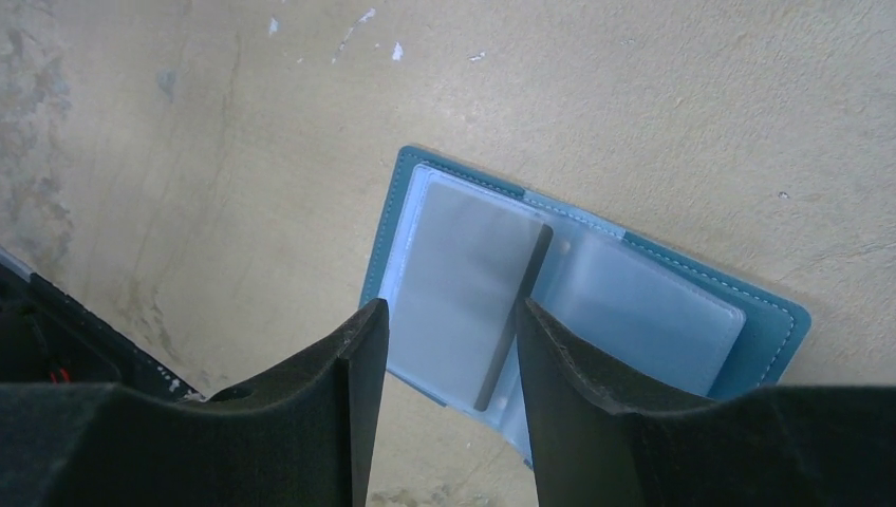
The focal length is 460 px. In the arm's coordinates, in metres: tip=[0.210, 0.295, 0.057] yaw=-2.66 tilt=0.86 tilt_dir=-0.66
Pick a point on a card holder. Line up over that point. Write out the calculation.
Card holder: at (483, 245)
Spot straight below the gripper: (496, 286)
Gap right in the picture ~ -0.005 m
Gap up in the picture ~ 0.016 m
Picture right, in the arm's axes = (cos(yaw), sin(yaw)) = (cos(-2.66), sin(-2.66)) = (-0.886, -0.463)
Picture up, in the arm's axes = (-sin(yaw), cos(yaw)) = (0.463, -0.886)
Move = gap right * picture right + gap up * picture up = -0.005 * (-0.886, -0.463) + 0.016 * (0.463, -0.886) = (0.012, -0.012) m
Goal = tip + move = (0.210, 0.295) + (0.012, -0.012) = (0.222, 0.283) m
Distance to move = sqrt(0.012**2 + (-0.012)**2) = 0.017 m
Lined up before moving (within 0.02 m)? 0.017 < 0.02, so yes
